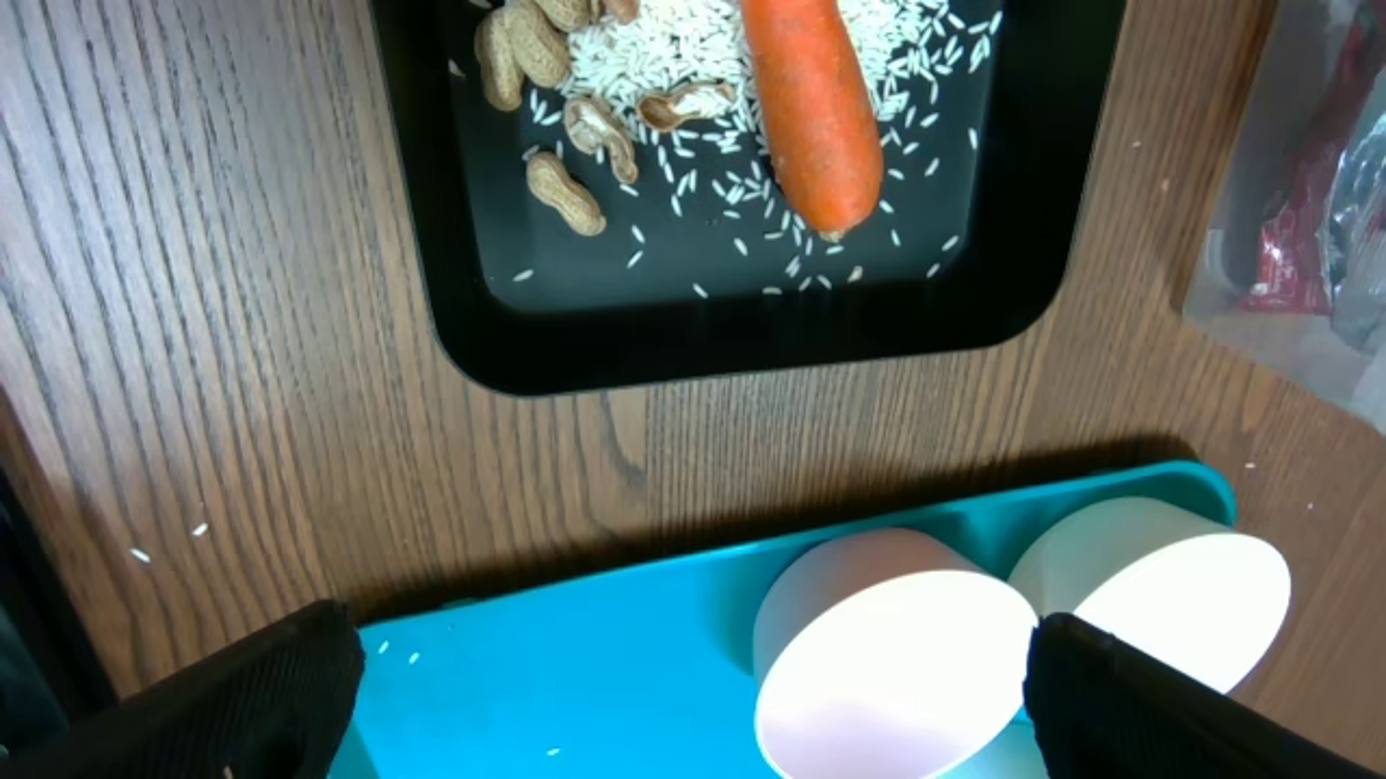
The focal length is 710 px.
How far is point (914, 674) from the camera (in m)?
0.28
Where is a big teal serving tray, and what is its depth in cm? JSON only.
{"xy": [574, 678], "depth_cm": 30.1}
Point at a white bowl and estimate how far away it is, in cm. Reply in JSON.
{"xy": [1177, 583], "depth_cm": 28.1}
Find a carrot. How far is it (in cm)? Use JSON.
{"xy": [815, 100], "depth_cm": 18.7}
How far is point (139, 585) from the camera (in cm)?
24.5
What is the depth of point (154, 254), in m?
0.20
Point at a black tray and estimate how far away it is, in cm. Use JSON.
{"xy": [609, 325], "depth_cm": 22.9}
